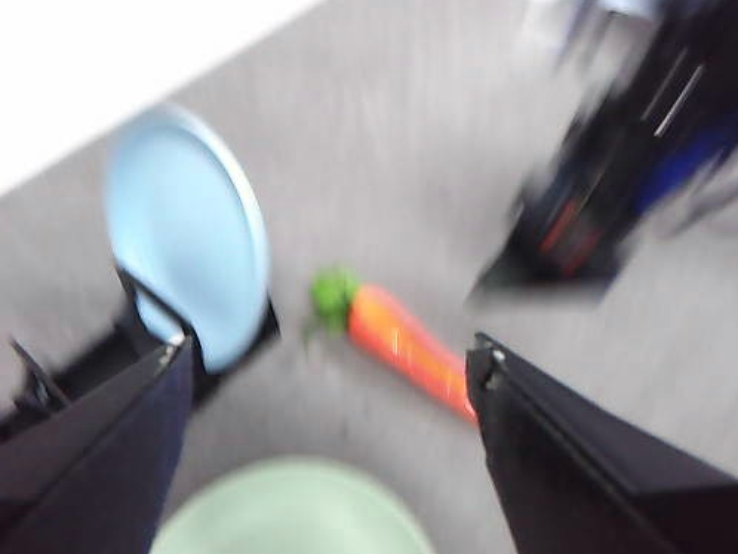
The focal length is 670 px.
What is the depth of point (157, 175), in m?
0.562
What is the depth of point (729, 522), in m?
0.062
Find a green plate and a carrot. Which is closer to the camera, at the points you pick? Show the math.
Green plate: at (292, 523), depth ≈ 46.2 cm
Carrot: at (409, 342), depth ≈ 52.1 cm
Depths: 46.2 < 52.1
Answer: green plate
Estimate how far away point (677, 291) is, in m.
0.548
